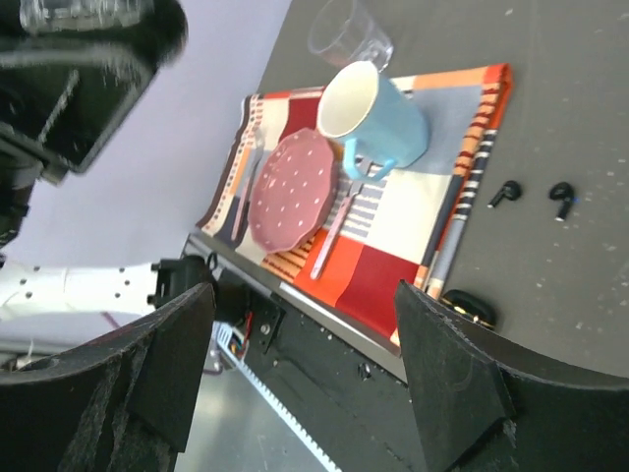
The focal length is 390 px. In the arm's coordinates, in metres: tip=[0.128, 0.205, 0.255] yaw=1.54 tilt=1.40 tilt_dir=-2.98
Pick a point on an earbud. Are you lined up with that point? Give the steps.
Earbud: pixel (562, 191)
Going straight down, the gripper lands at: (531, 356)
Gap right in the picture ≈ 0.057 m
Gap up in the picture ≈ 0.123 m
Picture right, in the arm's axes = (cos(yaw), sin(yaw)) = (cos(1.54), sin(1.54)) = (0.031, 1.000)
Picture up, in the arm's axes = (-sin(yaw), cos(yaw)) = (-1.000, 0.031)
Move = gap right × picture right + gap up × picture up = 0.057 × (0.031, 1.000) + 0.123 × (-1.000, 0.031) = (-0.121, 0.061) m
New position = tip + move = (0.128, 0.205) + (-0.121, 0.061) = (0.007, 0.266) m
Distance to move = √((-0.121)² + 0.061²) = 0.136 m
Lined up (within 0.02 m)? 0.136 ≥ 0.02, so no
